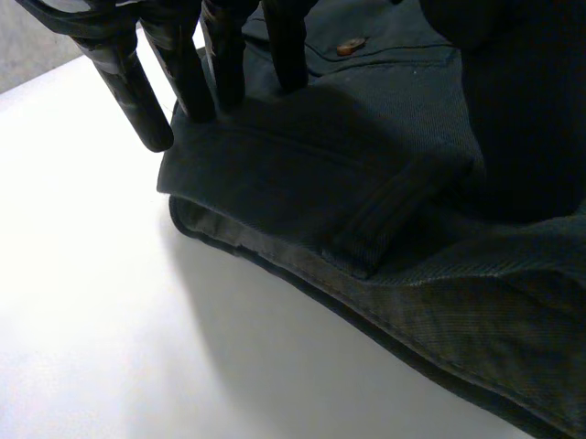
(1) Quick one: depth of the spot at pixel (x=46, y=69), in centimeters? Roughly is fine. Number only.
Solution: 60
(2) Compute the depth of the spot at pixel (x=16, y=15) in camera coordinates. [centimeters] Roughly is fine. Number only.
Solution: 55
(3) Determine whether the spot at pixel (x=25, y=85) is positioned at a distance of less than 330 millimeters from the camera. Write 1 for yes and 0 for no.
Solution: 0
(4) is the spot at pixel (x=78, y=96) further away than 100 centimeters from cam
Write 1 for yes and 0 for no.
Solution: 0
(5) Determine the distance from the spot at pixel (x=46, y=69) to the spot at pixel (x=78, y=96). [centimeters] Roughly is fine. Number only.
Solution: 16
